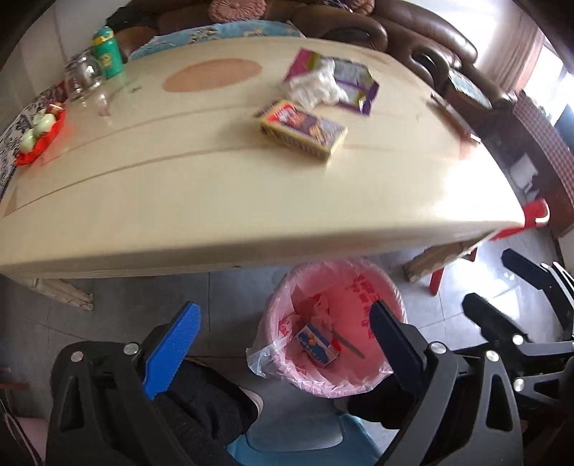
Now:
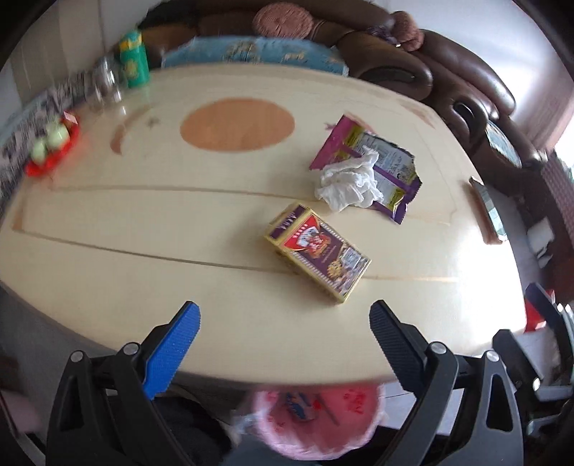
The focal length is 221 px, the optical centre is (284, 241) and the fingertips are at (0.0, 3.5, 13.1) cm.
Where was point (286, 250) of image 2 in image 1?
[269, 123]
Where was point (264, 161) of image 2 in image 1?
[241, 89]
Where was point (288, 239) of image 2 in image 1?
[270, 116]
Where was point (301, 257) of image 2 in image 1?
[284, 126]
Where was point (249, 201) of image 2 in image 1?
[233, 111]
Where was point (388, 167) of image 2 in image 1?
[347, 78]
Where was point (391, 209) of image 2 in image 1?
[358, 105]
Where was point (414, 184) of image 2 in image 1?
[373, 87]
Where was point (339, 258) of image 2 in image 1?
[318, 126]
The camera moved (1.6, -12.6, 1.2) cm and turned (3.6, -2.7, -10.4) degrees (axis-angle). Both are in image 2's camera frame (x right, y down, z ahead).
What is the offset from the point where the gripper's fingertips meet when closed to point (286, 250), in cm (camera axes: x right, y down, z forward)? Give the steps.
Same point in image 1: (269, 123)
Lens distortion: too large to triangulate
Depth ≈ 21.6 cm
Right of the camera = (x - centre x) · depth / focal length = (286 - 284) · 21.6 / 221 = 0.2 cm
Down from the camera = (y - centre y) · depth / focal length = (250 - 241) · 21.6 / 221 = 0.9 cm
Offset = (right, down, depth) - fingertips = (0.2, 0.9, 21.6) - (0.0, 3.5, 13.1) = (0.2, -2.6, 8.5) cm
Between the fingers? no
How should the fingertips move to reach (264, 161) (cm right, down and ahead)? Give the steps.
Same point in image 1: (241, 89)
Lens distortion: too large to triangulate
Depth ≈ 30.3 cm
Right of the camera ≈ -2.8 cm
Down from the camera ≈ -11.6 cm
Offset = (right, down, depth) - fingertips = (-2.8, -11.6, 30.3) - (0.0, 3.5, 13.1) = (-2.8, -15.1, 17.2) cm
Between the fingers? no
